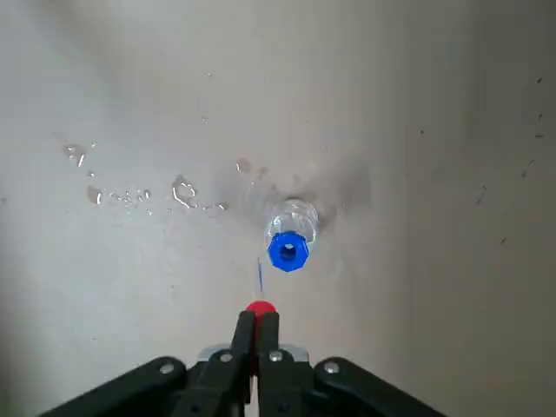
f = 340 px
Pick the nearer of the spot at pixel (78, 162) and the spot at pixel (103, 387). Tell me briefly.

The spot at pixel (103, 387) is closest.

Say the depth of the spot at pixel (80, 22). Give it in millimetres. Tell me briefly.

372 mm, roughly.

Distance from camera to the spot at pixel (79, 264): does it exceed 930 mm?

no

Tell me the distance from the viewpoint to the spot at pixel (228, 294). Give it in millimetres. Tell me briefly.

Approximately 430 mm.

From where this photo was taken, how far away is the spot at pixel (72, 267), in millimetres? Tell me briefly.

445 mm, roughly.

What's the distance from my viewpoint to the spot at pixel (486, 235), in millimetres? Tell me briefly.

It's about 379 mm away.

Estimate how far the spot at pixel (72, 267) lies from the spot at pixel (486, 235) in the physical scene. Give it in millimetres. Tell me briefly.

That's roughly 517 mm.

